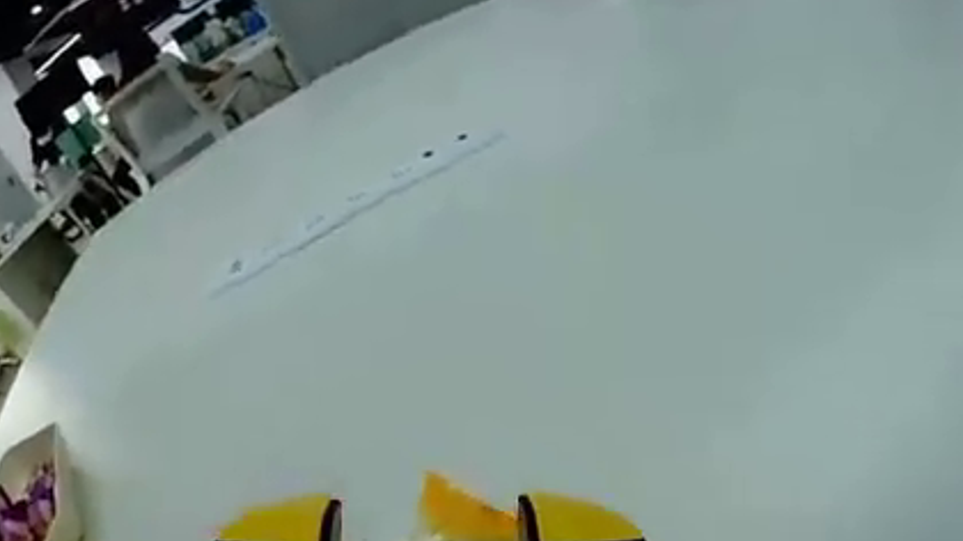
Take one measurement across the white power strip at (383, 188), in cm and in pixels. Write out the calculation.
Physical span ~ 26.6 cm
Endpoints: (221, 278), (480, 135)
Span in pixels = sqrt((480 - 221)**2 + (278 - 135)**2) = 296 px
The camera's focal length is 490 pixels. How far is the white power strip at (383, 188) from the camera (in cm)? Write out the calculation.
Distance from the camera = focal length * physical span / span in pixels = 490 * 26.6 / 296 = 44.0 cm
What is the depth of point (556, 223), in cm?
28.3
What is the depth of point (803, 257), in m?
0.18
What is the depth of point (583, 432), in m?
0.18
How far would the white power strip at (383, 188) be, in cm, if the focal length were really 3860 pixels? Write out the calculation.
Distance from the camera = focal length * physical span / span in pixels = 3860 * 26.6 / 296 = 346.9 cm
